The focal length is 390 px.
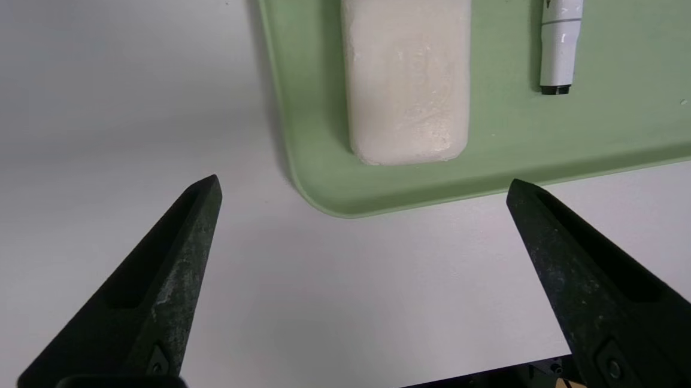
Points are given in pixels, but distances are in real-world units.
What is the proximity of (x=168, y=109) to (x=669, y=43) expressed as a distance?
0.947 ft

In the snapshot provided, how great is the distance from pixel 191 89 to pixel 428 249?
0.550 ft

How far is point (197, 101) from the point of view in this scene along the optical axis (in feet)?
0.67

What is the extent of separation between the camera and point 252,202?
0.22m

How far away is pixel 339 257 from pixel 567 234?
159 mm

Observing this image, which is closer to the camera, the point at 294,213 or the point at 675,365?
the point at 675,365

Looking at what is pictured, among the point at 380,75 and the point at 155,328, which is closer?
the point at 155,328

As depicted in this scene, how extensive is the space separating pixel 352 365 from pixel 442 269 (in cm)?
9.1

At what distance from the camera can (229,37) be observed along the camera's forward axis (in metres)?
0.20

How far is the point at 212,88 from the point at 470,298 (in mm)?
209

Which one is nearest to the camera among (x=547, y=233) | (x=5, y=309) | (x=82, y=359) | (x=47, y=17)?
(x=82, y=359)

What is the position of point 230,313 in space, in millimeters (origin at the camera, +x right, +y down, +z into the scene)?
(-73, 76, 240)

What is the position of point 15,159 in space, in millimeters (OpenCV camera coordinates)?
(-175, -18, 198)

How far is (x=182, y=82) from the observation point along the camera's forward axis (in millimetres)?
200

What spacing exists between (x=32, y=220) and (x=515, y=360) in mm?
328

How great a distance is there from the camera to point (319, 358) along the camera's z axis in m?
0.26

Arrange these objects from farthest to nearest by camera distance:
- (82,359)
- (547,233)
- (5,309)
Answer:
(5,309)
(547,233)
(82,359)

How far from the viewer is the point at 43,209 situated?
0.21 metres

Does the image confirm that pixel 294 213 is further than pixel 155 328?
Yes

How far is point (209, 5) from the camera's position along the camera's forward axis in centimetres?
19.2

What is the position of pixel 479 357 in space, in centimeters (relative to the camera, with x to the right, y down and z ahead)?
(9.7, 11.9, 27.8)

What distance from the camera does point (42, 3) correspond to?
181mm

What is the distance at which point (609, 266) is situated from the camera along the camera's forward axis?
8.7 cm
